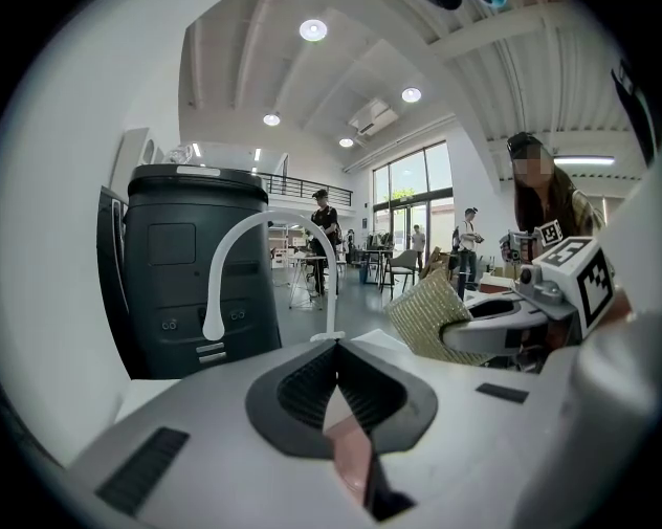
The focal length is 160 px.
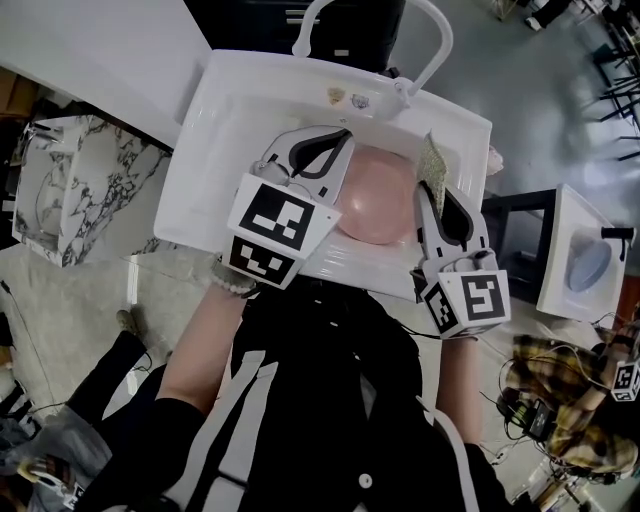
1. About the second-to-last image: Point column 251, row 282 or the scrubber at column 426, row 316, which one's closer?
scrubber at column 426, row 316
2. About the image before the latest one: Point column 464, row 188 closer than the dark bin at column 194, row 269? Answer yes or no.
No
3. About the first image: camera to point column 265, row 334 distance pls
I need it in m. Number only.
0.579
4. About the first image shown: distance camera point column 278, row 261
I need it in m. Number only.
5.248
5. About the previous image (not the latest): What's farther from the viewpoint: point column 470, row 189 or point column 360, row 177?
point column 360, row 177
